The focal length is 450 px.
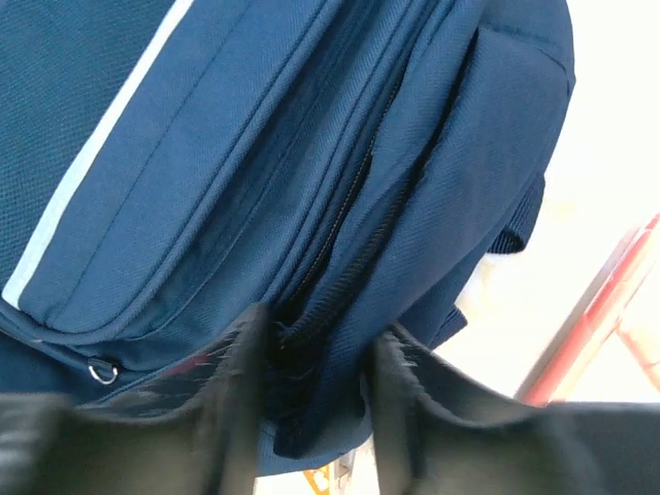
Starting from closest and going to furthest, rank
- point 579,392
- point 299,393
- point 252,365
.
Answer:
point 252,365
point 299,393
point 579,392

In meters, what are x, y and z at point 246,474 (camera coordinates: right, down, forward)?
(-0.019, 0.051, 0.100)

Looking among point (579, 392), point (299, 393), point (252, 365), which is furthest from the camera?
point (579, 392)

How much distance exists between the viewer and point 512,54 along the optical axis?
0.125 meters

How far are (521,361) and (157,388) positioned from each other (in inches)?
5.55

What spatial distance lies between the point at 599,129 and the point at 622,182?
2.3 centimetres

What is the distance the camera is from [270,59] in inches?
5.19

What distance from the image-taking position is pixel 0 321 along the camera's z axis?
0.179m

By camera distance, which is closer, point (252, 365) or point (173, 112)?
point (252, 365)

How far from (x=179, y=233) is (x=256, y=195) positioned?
2.7 cm

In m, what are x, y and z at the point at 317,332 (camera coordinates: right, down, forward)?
(-0.004, 0.024, 0.125)

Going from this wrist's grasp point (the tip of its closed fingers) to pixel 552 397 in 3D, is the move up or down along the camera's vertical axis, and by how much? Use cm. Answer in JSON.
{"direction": "down", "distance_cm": 3.5}

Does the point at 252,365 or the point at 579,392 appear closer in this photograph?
the point at 252,365

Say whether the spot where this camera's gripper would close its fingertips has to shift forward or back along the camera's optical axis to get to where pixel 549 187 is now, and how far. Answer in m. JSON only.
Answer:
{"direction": "forward", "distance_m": 0.031}

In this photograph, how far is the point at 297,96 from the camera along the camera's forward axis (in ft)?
0.438

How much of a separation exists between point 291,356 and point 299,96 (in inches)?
3.03

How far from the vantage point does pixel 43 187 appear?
164mm

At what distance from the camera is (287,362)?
13.0 centimetres

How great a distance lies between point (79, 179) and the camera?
15.8cm

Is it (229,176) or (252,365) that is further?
(229,176)

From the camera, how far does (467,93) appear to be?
4.65 inches

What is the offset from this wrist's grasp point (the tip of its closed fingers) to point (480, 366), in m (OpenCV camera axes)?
(0.063, 0.026, 0.027)

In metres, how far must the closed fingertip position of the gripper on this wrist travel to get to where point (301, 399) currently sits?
0.031

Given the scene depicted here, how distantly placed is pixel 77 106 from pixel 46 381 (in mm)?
117

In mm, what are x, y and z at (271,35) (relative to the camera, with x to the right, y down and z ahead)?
(-17, -63, 133)

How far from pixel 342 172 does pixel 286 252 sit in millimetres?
28

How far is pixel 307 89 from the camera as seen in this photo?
133 millimetres
